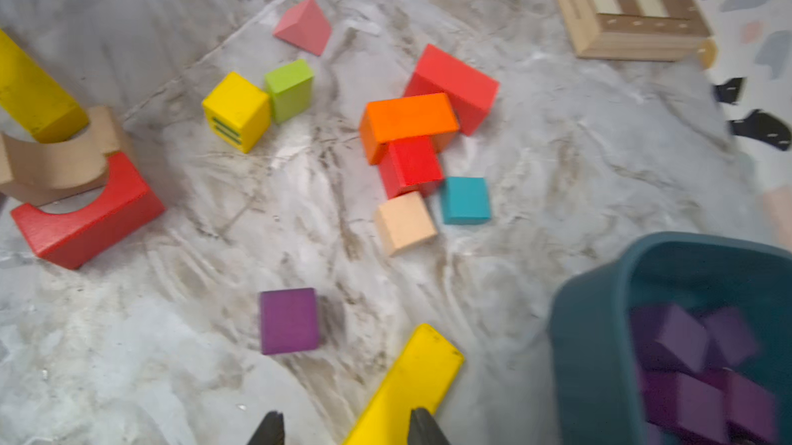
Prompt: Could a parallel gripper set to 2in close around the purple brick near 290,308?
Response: Yes

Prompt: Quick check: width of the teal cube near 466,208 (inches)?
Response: 1.3in

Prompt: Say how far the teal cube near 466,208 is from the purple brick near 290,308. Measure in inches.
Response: 5.2in

